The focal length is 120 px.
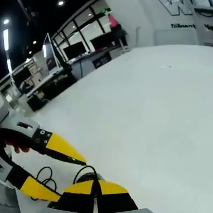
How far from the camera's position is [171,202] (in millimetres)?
82

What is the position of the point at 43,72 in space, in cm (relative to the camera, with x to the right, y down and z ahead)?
(-253.9, -147.0, 420.9)

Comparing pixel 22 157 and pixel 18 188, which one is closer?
pixel 18 188

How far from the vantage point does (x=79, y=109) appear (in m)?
0.347

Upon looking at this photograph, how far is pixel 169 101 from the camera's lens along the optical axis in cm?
22.7

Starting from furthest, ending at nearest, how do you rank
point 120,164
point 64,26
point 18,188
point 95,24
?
point 64,26 > point 95,24 > point 120,164 > point 18,188

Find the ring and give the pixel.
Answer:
(86, 171)

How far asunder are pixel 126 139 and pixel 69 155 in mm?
104

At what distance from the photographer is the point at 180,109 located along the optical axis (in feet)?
0.642

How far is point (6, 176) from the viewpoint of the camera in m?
0.075

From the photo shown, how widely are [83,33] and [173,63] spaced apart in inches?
156.55

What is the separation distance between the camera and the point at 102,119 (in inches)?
10.31

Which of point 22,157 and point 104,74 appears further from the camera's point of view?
point 104,74

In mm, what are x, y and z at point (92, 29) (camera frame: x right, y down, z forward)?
(-387, -2488, 3187)

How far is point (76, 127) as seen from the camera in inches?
10.76

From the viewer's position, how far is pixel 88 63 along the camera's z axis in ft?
6.741

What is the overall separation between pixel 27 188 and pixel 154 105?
25.3 cm

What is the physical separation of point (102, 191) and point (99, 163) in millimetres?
97
